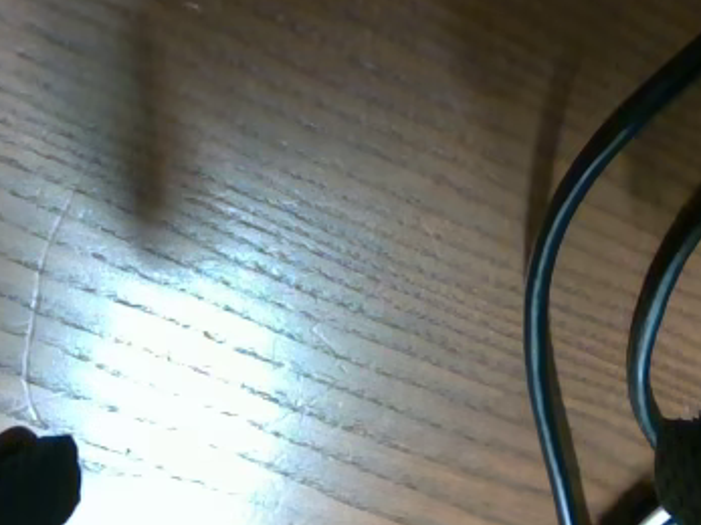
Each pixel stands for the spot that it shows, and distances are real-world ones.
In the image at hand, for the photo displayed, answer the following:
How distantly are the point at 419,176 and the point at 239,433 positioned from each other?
6.8 cm

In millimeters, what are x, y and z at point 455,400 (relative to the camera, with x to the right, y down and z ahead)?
(23, 30, 146)

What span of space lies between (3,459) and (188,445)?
2.45 inches

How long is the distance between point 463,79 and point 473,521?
0.10 metres

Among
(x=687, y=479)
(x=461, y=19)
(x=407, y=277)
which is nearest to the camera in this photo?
(x=687, y=479)

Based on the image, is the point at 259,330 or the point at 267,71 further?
the point at 259,330

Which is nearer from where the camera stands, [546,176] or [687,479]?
[687,479]

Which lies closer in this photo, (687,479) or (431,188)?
(687,479)

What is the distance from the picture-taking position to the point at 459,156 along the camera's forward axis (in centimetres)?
12.3

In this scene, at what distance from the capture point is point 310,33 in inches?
4.41

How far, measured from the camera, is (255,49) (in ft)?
0.37

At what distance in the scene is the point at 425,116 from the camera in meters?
0.12

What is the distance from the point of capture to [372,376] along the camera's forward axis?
0.465 feet

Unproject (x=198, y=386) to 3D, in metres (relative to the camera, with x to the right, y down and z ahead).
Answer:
(-0.032, 0.026, 0.140)

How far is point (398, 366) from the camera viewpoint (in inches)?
5.55

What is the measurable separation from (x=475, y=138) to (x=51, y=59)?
7.6 cm

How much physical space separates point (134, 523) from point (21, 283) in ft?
0.21

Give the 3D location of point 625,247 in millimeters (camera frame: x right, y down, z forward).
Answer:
(56, -3, 133)

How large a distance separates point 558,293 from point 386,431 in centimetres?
4.8

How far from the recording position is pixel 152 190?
12.2 centimetres

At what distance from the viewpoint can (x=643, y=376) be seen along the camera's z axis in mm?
144

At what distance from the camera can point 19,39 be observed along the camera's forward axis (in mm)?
110

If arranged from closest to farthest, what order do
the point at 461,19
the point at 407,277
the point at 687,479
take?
the point at 687,479, the point at 461,19, the point at 407,277
